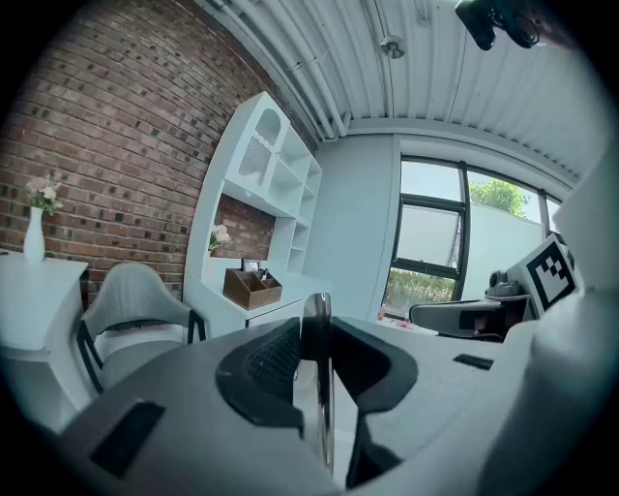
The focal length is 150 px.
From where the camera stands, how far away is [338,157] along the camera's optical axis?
1.76 m

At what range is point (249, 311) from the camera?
1.536ft

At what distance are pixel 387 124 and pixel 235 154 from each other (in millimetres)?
2011

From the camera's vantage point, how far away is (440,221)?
1536 millimetres

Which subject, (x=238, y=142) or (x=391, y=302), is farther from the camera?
(x=391, y=302)

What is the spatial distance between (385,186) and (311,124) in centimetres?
129.5

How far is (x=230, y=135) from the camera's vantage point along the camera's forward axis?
2.197 ft

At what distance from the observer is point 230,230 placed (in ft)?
3.36

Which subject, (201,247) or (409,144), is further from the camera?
(409,144)

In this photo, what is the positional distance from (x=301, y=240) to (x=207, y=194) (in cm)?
98.3

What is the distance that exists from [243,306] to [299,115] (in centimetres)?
206.5

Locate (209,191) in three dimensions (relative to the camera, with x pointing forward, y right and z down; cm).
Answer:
(65.9, -53.7, -29.5)

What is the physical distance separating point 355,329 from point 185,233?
103.0 centimetres

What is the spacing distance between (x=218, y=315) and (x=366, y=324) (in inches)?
25.17

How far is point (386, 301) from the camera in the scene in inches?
69.27

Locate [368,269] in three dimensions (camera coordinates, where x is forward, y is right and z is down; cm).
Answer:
(148.0, 62.2, 24.5)

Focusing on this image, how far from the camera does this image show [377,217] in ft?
4.95

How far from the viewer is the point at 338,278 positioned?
157.8cm

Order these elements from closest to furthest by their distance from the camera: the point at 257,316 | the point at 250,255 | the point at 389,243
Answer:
the point at 257,316, the point at 250,255, the point at 389,243

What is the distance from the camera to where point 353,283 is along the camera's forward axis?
59.61 inches

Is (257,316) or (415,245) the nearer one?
(257,316)

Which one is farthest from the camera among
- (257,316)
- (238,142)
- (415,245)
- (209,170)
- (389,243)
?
(415,245)

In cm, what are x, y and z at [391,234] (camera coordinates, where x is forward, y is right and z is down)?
(144.0, 86.2, -12.6)
